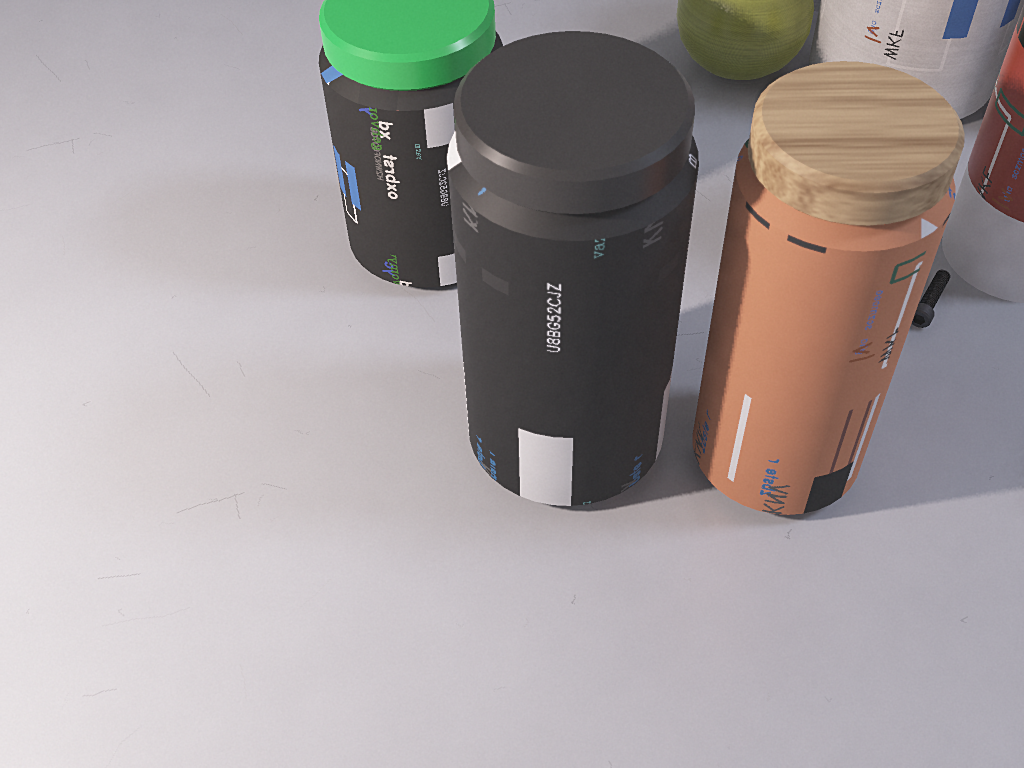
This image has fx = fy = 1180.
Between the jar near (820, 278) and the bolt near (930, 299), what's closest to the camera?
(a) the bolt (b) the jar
b
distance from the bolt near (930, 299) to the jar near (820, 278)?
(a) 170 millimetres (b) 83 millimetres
a
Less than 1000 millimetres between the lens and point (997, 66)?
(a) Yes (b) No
a
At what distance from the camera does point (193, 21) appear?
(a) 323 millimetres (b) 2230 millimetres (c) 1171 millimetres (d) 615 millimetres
d
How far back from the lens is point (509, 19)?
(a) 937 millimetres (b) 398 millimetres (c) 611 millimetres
c
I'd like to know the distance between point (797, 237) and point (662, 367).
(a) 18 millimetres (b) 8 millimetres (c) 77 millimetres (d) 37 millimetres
c
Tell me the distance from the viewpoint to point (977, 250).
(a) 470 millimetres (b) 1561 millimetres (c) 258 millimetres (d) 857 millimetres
a
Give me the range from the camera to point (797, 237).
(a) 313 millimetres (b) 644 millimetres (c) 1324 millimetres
a
